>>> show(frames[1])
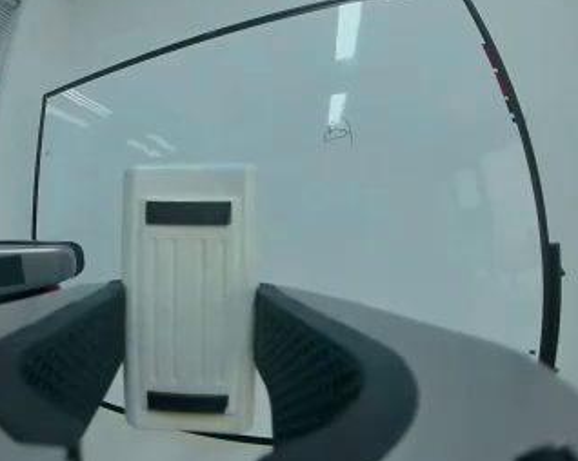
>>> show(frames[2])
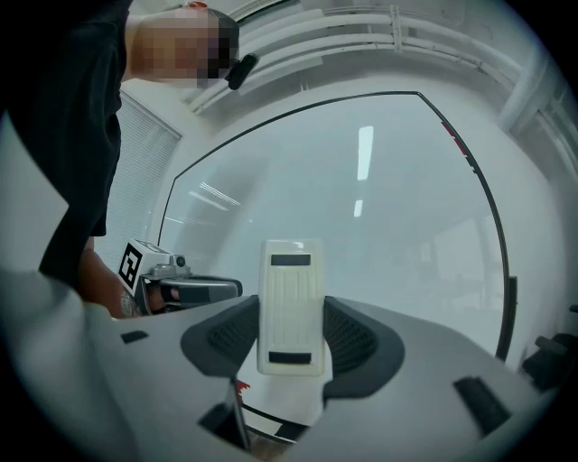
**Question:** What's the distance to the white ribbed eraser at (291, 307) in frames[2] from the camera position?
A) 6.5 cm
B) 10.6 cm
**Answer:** B

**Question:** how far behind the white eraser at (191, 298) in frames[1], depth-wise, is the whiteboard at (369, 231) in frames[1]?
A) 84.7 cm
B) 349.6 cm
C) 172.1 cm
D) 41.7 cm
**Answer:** D

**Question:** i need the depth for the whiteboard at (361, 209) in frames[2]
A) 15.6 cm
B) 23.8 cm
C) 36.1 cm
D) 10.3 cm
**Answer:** B

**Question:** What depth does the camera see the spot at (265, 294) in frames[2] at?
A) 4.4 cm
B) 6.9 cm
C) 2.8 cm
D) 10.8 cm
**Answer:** D

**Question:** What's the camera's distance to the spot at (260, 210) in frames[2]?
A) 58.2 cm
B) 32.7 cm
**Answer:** B

